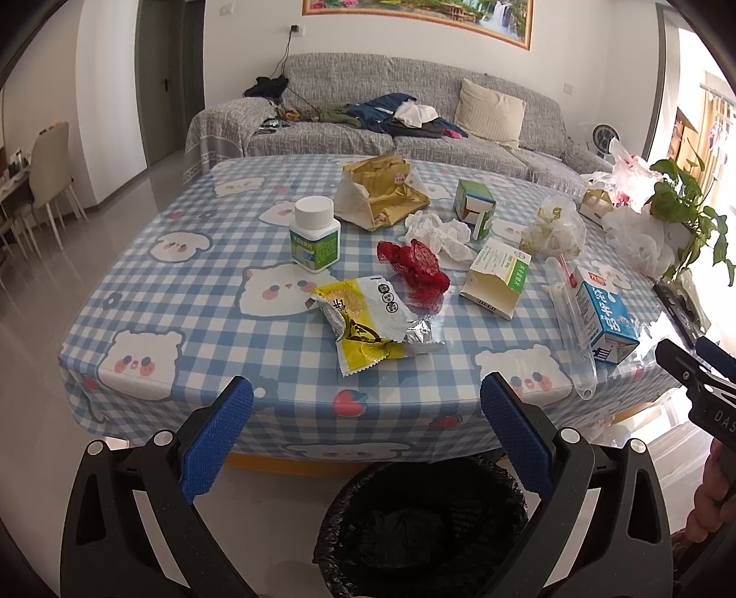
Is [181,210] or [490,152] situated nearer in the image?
[181,210]

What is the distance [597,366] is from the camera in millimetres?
215

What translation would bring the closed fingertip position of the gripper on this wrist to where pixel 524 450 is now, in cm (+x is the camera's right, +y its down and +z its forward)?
(5.0, 1.1, -6.2)

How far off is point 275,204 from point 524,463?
1.396 feet

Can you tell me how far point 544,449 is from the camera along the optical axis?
60 millimetres

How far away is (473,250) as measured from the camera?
339 millimetres

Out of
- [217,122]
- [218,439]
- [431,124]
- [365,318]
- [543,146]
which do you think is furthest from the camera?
[543,146]

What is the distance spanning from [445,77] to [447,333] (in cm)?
177.9

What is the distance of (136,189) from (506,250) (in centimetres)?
301.3

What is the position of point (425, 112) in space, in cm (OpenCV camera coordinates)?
(30.5, -95.8, 117.5)

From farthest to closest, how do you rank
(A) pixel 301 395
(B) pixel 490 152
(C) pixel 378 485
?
(B) pixel 490 152 > (C) pixel 378 485 > (A) pixel 301 395

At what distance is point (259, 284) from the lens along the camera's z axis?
26.6 cm

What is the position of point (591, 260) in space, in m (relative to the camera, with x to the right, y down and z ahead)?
(0.392, -0.072, 0.371)

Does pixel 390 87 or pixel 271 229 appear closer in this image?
pixel 271 229

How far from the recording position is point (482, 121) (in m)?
1.287

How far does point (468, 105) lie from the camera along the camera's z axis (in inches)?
50.22

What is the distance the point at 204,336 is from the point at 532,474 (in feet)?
0.799

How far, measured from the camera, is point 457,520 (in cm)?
38.3

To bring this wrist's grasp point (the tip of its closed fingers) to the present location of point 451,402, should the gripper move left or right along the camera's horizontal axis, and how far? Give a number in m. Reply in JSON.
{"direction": "right", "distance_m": 0.063}

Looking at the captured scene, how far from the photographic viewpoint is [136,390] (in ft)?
0.574

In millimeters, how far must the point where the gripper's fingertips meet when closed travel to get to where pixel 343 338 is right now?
71

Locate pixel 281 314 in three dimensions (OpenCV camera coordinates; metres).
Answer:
(-0.073, 0.011, 0.241)

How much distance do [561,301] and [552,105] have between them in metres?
2.027

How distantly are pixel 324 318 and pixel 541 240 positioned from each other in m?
0.303

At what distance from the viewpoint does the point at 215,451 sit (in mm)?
72

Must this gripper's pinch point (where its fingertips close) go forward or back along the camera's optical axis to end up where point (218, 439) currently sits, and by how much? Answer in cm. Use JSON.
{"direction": "back", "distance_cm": 5.5}

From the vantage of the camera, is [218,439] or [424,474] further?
[424,474]
